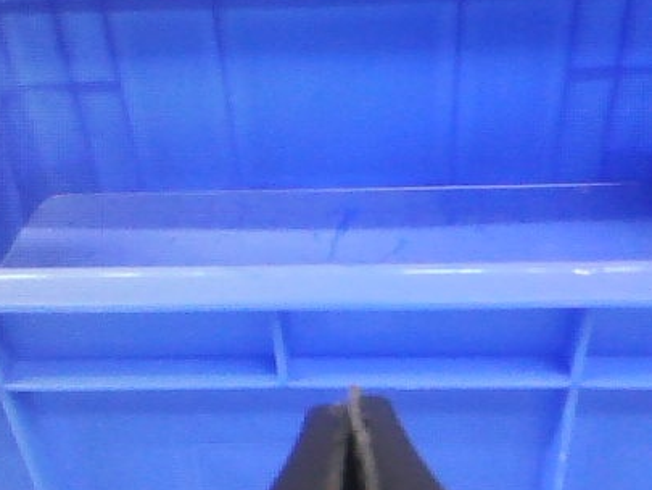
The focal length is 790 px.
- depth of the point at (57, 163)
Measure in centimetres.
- 51.3 cm
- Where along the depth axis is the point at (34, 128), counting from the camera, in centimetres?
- 49.7 cm
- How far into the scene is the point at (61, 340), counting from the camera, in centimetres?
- 18.9 cm
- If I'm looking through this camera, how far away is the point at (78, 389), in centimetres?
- 19.3 cm
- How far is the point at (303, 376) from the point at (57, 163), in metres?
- 0.373 m
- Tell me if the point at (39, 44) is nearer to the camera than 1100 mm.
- yes
